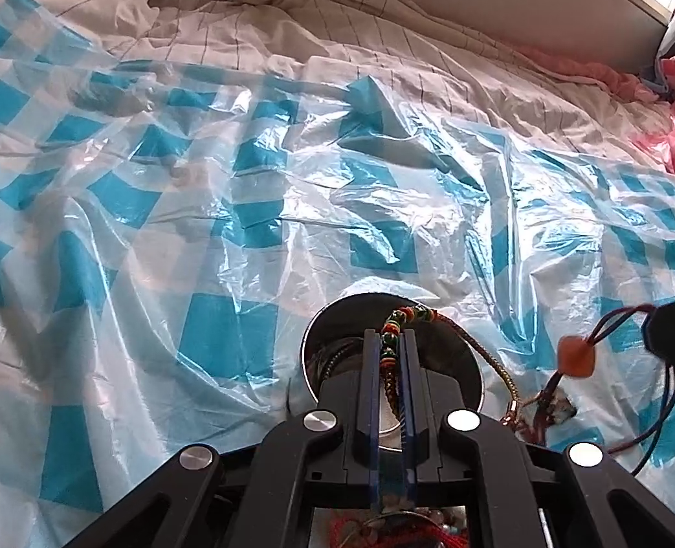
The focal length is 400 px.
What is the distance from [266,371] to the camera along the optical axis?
21.9 cm

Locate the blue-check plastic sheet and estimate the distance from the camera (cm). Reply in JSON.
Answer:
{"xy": [126, 222], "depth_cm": 26.6}

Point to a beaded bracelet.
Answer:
(393, 332)

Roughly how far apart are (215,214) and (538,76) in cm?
96.0

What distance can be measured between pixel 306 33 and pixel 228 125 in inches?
14.20

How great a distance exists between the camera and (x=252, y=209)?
31.5 centimetres

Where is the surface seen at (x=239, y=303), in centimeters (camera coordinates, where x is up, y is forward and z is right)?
(-1.8, 24.3, -6.1)

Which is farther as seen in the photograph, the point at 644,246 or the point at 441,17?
the point at 441,17

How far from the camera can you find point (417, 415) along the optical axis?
81 millimetres

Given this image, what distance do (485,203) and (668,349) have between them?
0.335 m

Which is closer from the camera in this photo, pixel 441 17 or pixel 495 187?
pixel 495 187

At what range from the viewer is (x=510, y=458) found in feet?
0.214

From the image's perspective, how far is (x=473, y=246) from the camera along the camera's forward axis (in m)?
0.349

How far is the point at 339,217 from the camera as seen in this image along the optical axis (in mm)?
335

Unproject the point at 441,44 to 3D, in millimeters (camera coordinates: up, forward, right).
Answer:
(529, 789, 231)

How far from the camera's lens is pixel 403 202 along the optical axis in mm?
369

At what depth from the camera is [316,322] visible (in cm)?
20.3

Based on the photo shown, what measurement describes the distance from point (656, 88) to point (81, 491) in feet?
4.935
